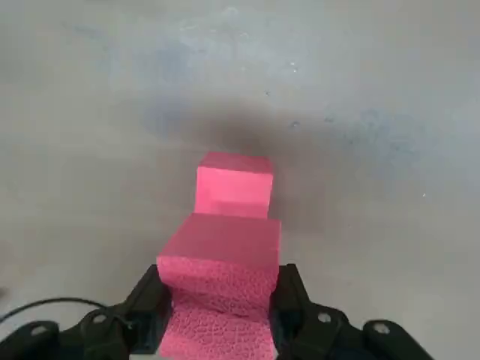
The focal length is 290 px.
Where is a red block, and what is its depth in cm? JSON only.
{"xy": [234, 183], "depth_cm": 23.5}
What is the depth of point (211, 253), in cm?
12.2
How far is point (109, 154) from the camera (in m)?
0.292
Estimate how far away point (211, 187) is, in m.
0.237
